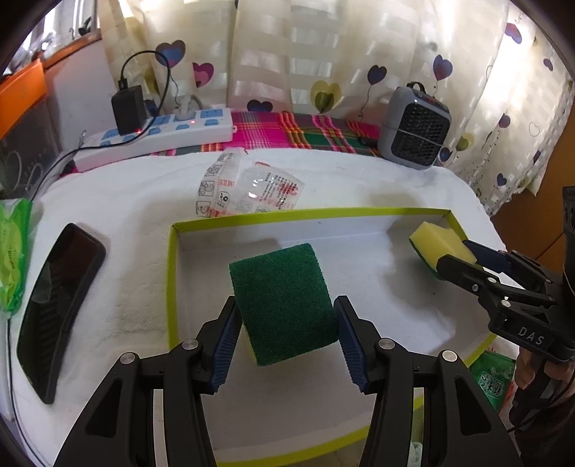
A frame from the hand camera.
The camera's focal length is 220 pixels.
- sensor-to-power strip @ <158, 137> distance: 0.232 meters.
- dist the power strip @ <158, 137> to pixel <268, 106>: 0.201 meters.
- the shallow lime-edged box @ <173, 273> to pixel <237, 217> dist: 0.055 meters.
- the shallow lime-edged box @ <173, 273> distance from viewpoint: 0.119 meters.
